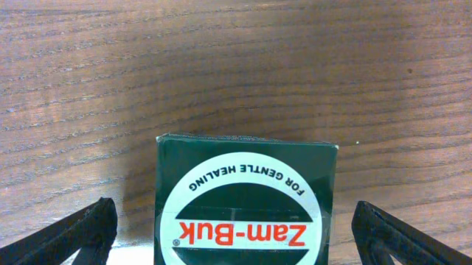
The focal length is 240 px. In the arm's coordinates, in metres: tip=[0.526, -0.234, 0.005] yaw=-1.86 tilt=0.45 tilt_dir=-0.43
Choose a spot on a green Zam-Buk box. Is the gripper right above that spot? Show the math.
Green Zam-Buk box: pixel (245, 191)
Where the gripper would land: (233, 219)
Gap right in the picture ~ 0.003 m
Gap up in the picture ~ 0.014 m
Picture right, in the arm's axes = (cos(yaw), sin(yaw)) = (cos(-1.86), sin(-1.86)) = (-0.285, -0.958)
Picture up, in the arm's axes = (-sin(yaw), cos(yaw)) = (0.958, -0.285)
Move = gap right * picture right + gap up * picture up = 0.003 * (-0.285, -0.958) + 0.014 * (0.958, -0.285) = (0.013, -0.007) m
Goal = tip + move = (0.526, -0.234) + (0.013, -0.007) = (0.539, -0.241) m
Distance to move = sqrt(0.013**2 + (-0.007)**2) = 0.015 m
Lined up (within 0.02 m)? 0.015 < 0.02, so yes
